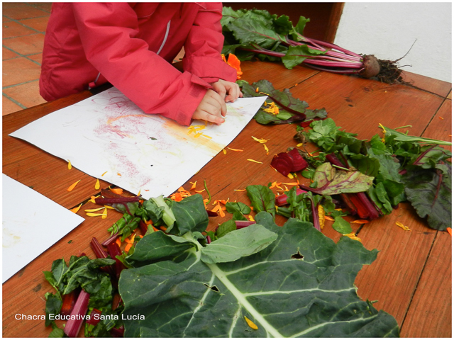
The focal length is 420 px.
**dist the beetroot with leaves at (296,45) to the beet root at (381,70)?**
17.0 cm

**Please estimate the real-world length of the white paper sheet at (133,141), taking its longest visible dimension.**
27.8 cm

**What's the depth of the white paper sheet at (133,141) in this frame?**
53.8 cm

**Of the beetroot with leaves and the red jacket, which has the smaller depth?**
the red jacket

